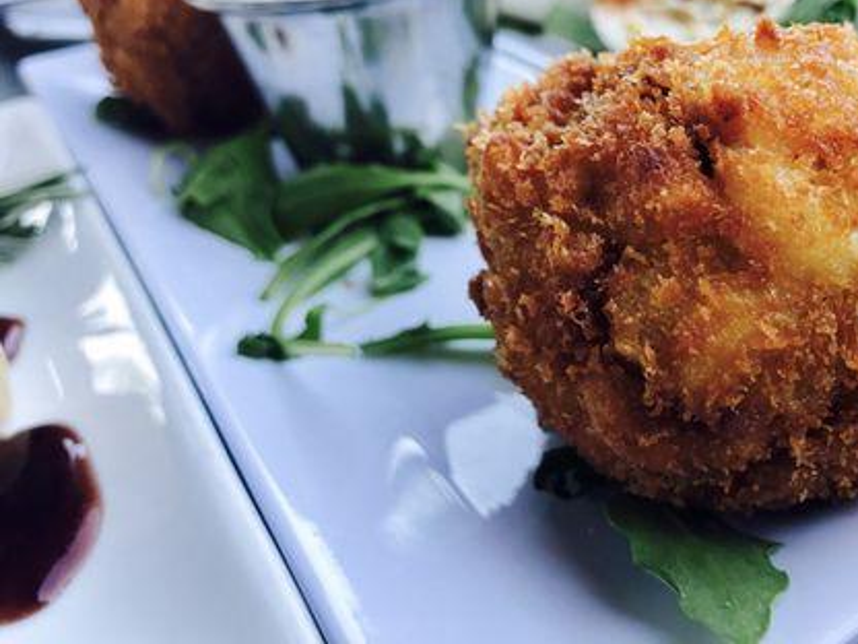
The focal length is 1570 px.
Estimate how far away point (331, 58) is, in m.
0.28
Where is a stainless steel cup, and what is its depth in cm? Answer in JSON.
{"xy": [361, 34], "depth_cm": 28.2}
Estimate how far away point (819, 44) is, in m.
0.21
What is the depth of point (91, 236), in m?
0.27
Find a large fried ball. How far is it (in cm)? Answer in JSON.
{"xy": [745, 263], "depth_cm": 19.4}
